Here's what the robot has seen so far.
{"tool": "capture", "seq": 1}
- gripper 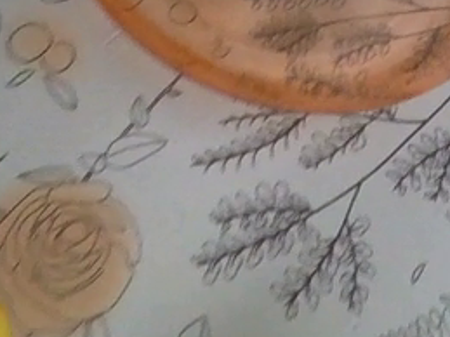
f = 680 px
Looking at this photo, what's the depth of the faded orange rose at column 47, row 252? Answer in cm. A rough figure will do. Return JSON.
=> {"answer_cm": 12}
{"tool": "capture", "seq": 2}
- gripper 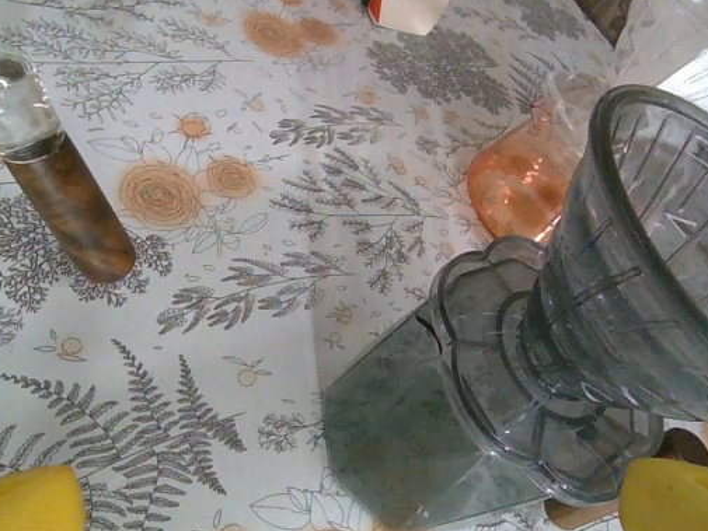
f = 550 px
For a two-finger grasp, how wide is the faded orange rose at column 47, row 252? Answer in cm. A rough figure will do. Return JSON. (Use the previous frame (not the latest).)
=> {"answer_cm": 3}
